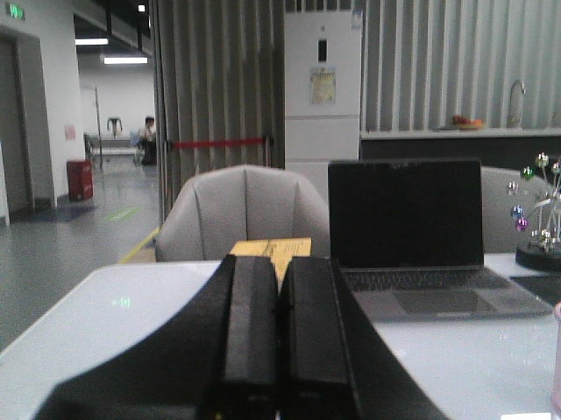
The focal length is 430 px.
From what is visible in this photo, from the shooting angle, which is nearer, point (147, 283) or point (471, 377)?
point (471, 377)

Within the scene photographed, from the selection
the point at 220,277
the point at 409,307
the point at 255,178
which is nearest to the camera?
the point at 220,277

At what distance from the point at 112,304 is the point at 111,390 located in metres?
0.705

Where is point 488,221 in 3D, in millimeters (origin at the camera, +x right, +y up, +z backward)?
(536, -81, -1119)

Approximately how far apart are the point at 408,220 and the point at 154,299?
48.9 centimetres

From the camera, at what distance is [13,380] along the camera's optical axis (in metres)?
0.499

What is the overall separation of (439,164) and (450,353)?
404mm

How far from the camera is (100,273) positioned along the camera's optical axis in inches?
33.85

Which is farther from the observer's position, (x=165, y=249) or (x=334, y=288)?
(x=165, y=249)

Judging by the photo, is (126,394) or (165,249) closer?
(126,394)

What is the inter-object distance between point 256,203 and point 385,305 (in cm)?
60.2

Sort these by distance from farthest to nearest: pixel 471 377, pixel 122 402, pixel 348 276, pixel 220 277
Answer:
pixel 348 276
pixel 471 377
pixel 220 277
pixel 122 402

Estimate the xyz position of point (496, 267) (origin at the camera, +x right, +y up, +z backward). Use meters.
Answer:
(0.427, -0.152, -0.859)

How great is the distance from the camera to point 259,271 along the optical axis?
0.356 feet

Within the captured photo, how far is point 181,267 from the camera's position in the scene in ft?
2.883

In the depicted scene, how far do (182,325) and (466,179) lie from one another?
85.0 centimetres

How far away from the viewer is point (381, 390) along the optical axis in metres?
0.071

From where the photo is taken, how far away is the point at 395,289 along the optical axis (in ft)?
2.389

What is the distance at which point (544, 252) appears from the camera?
83.7 centimetres

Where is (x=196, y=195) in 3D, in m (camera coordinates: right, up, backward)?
(-0.228, -0.013, -1.160)

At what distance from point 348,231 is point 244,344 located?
0.767 metres

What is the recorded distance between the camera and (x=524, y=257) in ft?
2.809

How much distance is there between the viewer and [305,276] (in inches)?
4.05
